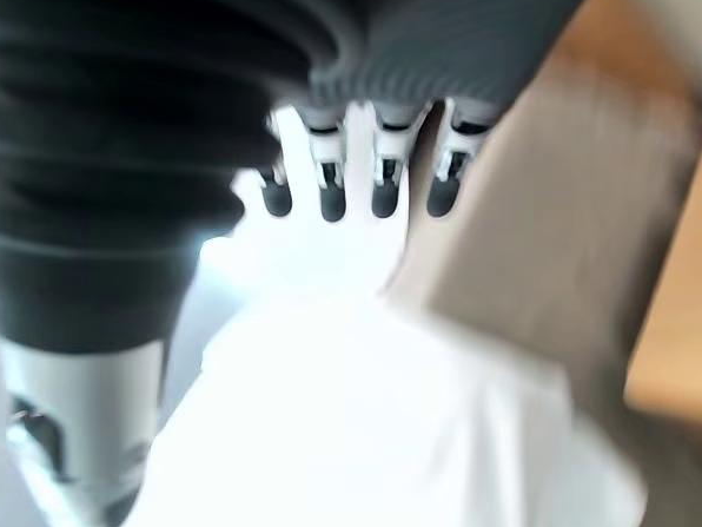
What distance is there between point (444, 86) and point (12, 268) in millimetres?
86

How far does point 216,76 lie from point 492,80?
59 millimetres

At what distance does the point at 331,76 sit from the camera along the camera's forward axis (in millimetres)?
75

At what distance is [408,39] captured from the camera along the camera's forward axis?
69 mm

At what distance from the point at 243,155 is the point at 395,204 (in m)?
0.136

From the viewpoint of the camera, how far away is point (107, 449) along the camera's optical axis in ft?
0.226

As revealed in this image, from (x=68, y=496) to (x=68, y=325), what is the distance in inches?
1.57

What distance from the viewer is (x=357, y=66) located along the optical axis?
73mm

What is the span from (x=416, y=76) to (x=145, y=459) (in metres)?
0.105

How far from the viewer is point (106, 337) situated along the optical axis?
0.200 ft

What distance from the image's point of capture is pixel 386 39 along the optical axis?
0.068 m

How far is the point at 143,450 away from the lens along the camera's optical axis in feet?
0.262

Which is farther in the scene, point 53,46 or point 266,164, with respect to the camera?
point 266,164

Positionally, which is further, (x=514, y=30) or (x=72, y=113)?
(x=514, y=30)

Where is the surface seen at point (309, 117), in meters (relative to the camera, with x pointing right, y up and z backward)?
(-0.014, 0.047, -0.121)

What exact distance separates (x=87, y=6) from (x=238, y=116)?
0.86 inches

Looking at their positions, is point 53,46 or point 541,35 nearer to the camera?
point 53,46

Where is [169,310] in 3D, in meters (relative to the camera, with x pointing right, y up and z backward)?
(-0.034, -0.009, -0.067)

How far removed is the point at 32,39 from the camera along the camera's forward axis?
4.2cm

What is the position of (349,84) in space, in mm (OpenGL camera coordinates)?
(-1, 37, -79)

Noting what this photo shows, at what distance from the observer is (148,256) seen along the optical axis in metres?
0.059
